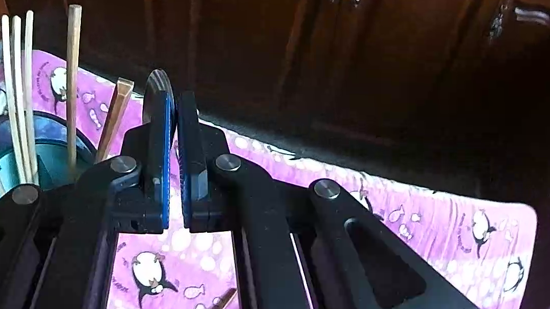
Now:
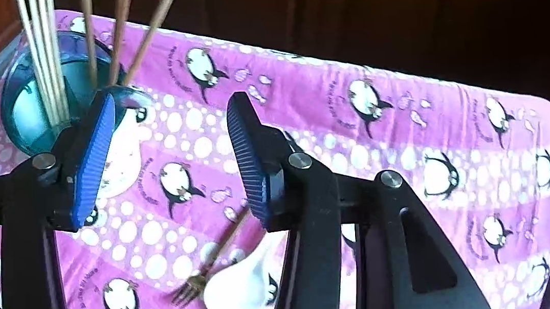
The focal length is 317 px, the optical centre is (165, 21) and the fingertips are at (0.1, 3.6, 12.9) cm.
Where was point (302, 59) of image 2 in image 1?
[300, 161]
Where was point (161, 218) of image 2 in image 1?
[130, 306]
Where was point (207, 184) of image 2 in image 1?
[181, 279]
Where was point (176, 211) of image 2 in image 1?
[146, 301]
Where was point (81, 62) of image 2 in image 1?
[57, 145]
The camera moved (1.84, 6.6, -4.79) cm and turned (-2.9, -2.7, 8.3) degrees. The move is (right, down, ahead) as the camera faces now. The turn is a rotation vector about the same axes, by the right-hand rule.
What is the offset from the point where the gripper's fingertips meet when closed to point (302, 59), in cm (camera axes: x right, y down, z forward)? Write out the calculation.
Same point in image 1: (300, 161)
Lens distortion: too large to triangulate
Estimated depth ≈ 32.8 cm
Right of the camera ≈ 15.2 cm
Down from the camera ≈ 4.3 cm
From the fingertips = (right, down, depth) - fingertips = (15.2, 4.3, 32.8) - (0.1, 3.6, 12.9) = (15.1, 0.7, 19.9) cm
Between the fingers? no
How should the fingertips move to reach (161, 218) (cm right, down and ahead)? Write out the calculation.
Same point in image 1: (130, 306)
Lens distortion: too large to triangulate
Estimated depth ≈ 26.5 cm
Right of the camera ≈ -0.4 cm
Down from the camera ≈ 19.1 cm
From the fingertips = (right, down, depth) - fingertips = (-0.4, 19.1, 26.5) - (0.1, 3.6, 12.9) = (-0.5, 15.5, 13.6) cm
Between the fingers? no
